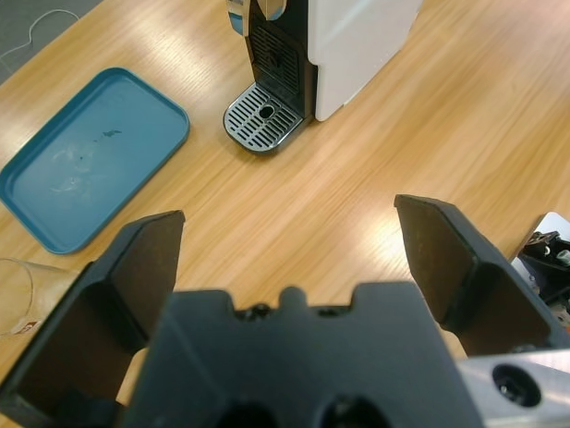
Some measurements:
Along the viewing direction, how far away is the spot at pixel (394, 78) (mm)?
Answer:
379
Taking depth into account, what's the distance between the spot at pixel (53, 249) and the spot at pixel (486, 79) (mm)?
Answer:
595
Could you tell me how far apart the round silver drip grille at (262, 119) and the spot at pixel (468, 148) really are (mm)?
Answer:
259
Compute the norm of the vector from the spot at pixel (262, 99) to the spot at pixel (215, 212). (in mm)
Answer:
152
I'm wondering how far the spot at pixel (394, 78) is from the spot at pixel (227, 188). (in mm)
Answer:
268
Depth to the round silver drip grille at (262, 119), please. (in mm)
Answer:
344
